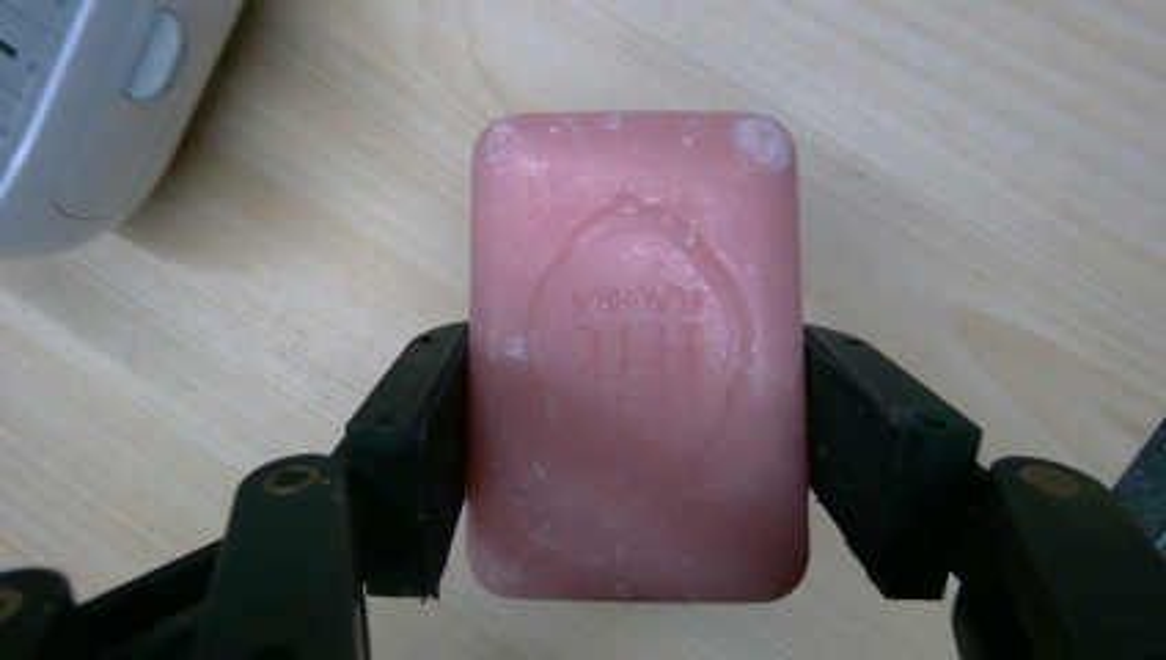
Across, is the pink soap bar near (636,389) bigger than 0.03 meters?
Yes.

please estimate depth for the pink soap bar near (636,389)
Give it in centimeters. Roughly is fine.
About 9 centimeters from the camera.

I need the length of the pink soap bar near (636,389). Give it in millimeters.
My estimate is 71 millimeters.

